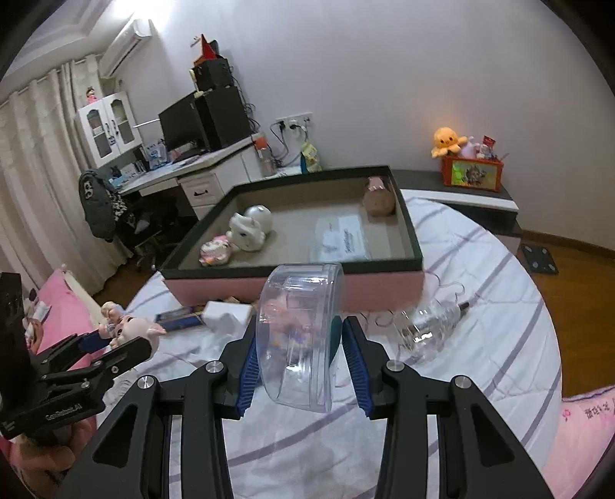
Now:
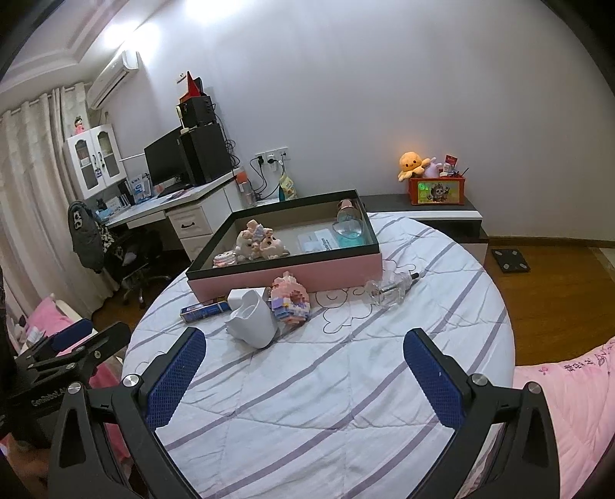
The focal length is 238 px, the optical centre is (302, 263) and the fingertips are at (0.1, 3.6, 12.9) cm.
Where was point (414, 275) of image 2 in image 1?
[463, 306]
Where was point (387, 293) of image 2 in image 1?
[423, 333]
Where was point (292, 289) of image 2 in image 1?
[287, 319]
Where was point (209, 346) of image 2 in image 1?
[180, 372]
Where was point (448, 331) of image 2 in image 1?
[494, 401]
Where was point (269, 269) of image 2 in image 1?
[261, 278]
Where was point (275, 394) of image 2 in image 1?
[249, 462]
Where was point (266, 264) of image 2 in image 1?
[258, 271]
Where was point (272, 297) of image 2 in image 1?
[258, 327]
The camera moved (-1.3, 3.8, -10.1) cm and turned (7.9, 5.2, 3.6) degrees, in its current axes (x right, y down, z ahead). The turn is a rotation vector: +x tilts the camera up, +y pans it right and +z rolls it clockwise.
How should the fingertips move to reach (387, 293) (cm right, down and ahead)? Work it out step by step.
Same point in image 1: (423, 333)
Lens distortion: large, but it has little effect on this depth
With the camera's turn undone = (423, 333) rotated by (-7.9, -5.2, -3.6) degrees = (407, 359)
Parallax in y = 359 − 293 = 66 px
Pixels from centre = 359 − 263 = 96 px
Depth = (focal length × move down − pixels from centre × move ahead) / parallax = (238 × 3.8 − 96 × (-10.1)) / 66 = (904.4 − (-969.6)) / 66 = 1874 / 66 = 28.4 cm
Right of the camera ≈ 10.6 cm
Down from the camera ≈ 3.8 cm
Offset = (right, down, depth) − fingertips = (10.6, 3.8, 28.4) − (0.1, 3.6, 12.9) = (10.5, 0.2, 15.5) cm
Is that point where the fingertips would close? no
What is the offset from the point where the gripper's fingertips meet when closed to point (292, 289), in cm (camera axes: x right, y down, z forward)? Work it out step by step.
Same point in image 1: (287, 319)
Lens distortion: small
With the camera's turn undone = (287, 319) rotated by (-7.9, -5.2, -3.6) degrees = (269, 357)
Parallax in y = 357 − 289 = 68 px
Pixels from centre = 357 − 263 = 94 px
Depth = (focal length × move down − pixels from centre × move ahead) / parallax = (238 × 3.8 − 94 × (-10.1)) / 68 = (904.4 − (-949.4)) / 68 = 1853.8 / 68 = 27.3 cm
Right of the camera = (x − centre x) × depth / focal length = (292 − 302) × 27.3 / 238 = -1.1 cm
Down from the camera = (y − centre y) × depth / focal length = (289 − 263) × 27.3 / 238 = 3.0 cm
Offset = (right, down, depth) − fingertips = (-1.1, 3.0, 27.3) − (0.1, 3.6, 12.9) = (-1.2, -0.6, 14.4) cm
Is that point where the fingertips would close? no
